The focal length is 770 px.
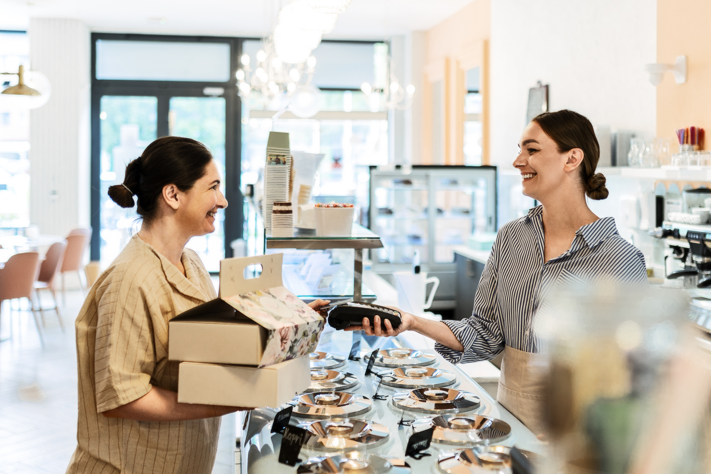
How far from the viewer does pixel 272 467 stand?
150 centimetres

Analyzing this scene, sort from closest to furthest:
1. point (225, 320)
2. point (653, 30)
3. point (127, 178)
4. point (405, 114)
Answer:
1. point (225, 320)
2. point (127, 178)
3. point (653, 30)
4. point (405, 114)

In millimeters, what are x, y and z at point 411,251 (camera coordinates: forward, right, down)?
(8044, 586, 152)

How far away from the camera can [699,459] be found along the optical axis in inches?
20.9

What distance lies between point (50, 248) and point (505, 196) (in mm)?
4825

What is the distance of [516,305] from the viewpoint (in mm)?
2094

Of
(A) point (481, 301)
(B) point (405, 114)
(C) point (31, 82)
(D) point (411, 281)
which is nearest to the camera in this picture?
(A) point (481, 301)

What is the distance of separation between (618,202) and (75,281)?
8.07 m

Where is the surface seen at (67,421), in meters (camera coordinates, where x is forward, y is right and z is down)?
(5.10, -1.88, 1.21)

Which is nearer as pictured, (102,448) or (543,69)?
(102,448)

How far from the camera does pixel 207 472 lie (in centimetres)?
178

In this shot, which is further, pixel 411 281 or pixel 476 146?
pixel 476 146

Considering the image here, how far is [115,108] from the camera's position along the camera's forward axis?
1187cm

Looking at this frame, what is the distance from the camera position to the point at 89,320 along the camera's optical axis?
5.51 ft

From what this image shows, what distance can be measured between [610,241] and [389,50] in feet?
34.1

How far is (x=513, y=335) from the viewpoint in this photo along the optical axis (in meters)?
2.10

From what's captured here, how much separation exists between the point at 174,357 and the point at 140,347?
113mm

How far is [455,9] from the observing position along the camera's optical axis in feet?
31.5

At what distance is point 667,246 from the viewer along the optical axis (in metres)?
4.49

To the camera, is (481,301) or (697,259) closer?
(481,301)

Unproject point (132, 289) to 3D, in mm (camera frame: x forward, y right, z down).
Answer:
(1609, -458, 109)

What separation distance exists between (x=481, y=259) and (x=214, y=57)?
6779 millimetres

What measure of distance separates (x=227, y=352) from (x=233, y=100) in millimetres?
10950
